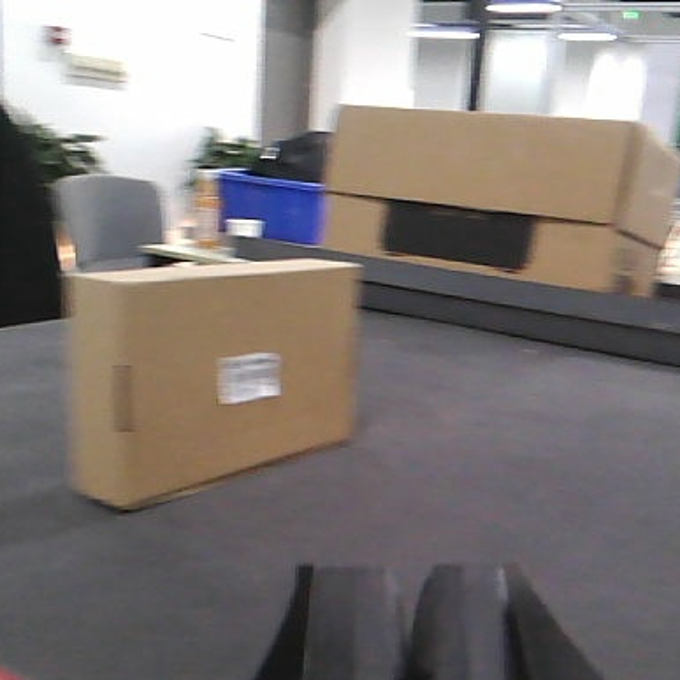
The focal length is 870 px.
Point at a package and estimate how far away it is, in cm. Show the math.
Location: (213, 376)
Endpoints: (212, 263), (216, 479)
Size in the image = √((216 - 212)² + (479 - 263)²) = 216 px
Real size ≈ 15.1 cm
Distance from the camera = focal length × real size / size in the image = 870 × 15.1 / 216 = 60.8 cm
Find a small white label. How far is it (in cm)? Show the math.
Location: (248, 376)
Endpoints: (246, 355), (253, 399)
Size in the image = √((253 - 246)² + (399 - 355)²) = 45 px
Real size ≈ 3.2 cm
Distance from the camera = focal length × real size / size in the image = 870 × 3.2 / 45 = 61.9 cm
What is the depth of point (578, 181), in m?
1.156
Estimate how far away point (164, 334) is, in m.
0.546
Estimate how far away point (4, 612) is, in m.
0.441
